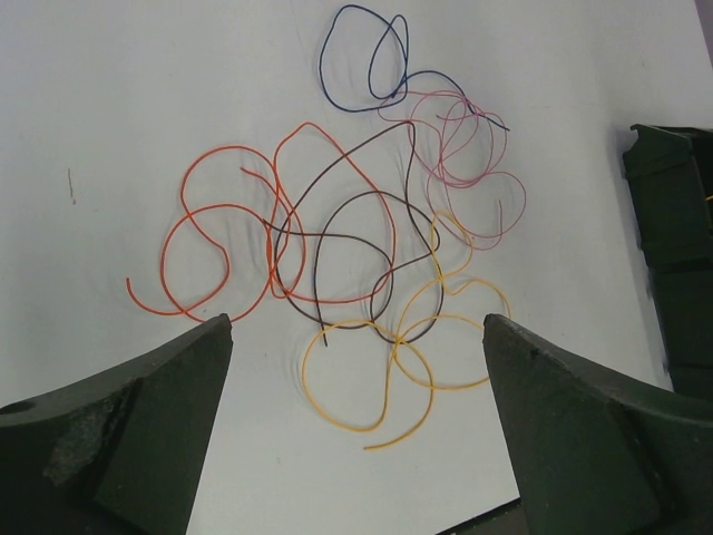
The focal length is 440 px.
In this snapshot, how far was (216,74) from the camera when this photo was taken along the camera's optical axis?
34.8 centimetres

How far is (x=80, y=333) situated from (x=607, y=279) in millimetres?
511

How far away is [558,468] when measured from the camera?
0.094 m

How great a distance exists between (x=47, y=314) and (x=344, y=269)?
21.0 centimetres

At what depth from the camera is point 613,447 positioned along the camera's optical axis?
0.242 ft

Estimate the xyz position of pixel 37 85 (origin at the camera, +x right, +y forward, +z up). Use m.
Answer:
(-0.222, 0.296, 0.127)

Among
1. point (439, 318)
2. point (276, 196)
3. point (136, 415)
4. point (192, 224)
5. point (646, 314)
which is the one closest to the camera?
point (136, 415)

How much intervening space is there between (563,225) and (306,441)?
35.2 cm

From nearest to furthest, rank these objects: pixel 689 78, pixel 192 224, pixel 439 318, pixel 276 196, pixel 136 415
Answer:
pixel 136 415, pixel 192 224, pixel 276 196, pixel 439 318, pixel 689 78

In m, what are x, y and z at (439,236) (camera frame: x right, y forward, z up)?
(0.074, 0.408, 0.032)

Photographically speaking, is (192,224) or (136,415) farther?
(192,224)

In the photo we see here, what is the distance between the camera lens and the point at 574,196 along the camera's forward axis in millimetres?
492

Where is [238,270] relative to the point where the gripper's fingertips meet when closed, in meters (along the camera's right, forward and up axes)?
(-0.090, 0.181, 0.018)

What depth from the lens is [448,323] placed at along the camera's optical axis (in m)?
0.398

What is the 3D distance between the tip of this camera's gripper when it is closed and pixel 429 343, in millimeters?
251

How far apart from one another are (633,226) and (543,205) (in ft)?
0.481

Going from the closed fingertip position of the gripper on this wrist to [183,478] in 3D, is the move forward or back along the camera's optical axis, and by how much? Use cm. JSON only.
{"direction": "back", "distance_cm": 3.9}

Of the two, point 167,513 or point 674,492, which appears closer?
point 674,492

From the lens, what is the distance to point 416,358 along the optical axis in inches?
14.93

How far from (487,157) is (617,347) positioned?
25.7 centimetres

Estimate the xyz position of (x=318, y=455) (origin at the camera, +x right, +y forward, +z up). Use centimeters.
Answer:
(-3.2, 33.2, -14.1)

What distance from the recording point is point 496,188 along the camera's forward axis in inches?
17.61

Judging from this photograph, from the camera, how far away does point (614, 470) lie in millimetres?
73

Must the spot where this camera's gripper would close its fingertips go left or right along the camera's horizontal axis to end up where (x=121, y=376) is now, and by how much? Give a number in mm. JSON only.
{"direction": "left", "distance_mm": 49}

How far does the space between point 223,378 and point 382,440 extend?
0.244 meters

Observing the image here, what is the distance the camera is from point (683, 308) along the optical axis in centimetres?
48.3

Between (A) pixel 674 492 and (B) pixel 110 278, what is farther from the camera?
(B) pixel 110 278
